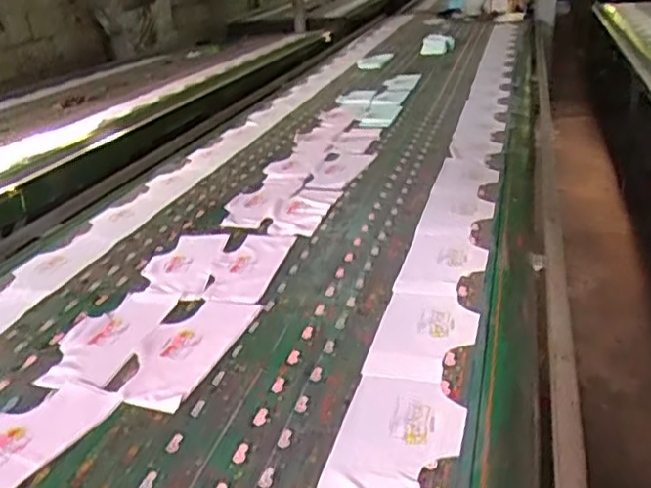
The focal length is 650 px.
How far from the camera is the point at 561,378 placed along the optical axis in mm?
1003

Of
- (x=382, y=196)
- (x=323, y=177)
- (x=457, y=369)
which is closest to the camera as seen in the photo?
(x=457, y=369)

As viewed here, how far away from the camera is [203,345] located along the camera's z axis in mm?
1132

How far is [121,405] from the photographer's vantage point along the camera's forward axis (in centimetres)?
99.9

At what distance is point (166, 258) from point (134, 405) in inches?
20.60

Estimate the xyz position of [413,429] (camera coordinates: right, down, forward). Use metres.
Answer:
(0.120, 0.254, 0.887)

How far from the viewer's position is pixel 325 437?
90.3 centimetres

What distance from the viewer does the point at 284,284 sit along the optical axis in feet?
4.325

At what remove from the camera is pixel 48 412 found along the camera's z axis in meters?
0.997

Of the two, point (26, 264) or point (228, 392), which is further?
point (26, 264)

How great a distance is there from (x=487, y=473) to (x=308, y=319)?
480 mm

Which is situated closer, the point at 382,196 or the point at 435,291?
the point at 435,291

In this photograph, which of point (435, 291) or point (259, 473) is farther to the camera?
point (435, 291)

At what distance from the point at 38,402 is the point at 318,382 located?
44.0 cm

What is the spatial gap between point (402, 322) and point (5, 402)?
66.1cm

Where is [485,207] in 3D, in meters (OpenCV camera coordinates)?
(0.392, -0.090, 1.595)

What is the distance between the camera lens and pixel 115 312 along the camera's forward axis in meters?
1.268

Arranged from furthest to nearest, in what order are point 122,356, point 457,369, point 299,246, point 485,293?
point 299,246
point 485,293
point 122,356
point 457,369

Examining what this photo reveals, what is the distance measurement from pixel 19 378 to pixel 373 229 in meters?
0.800

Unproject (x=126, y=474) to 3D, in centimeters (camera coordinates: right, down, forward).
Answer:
(-26.4, 30.7, 86.6)

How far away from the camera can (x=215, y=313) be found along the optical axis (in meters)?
1.220

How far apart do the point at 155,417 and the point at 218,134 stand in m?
1.616

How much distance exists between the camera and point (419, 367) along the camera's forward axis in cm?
102.3
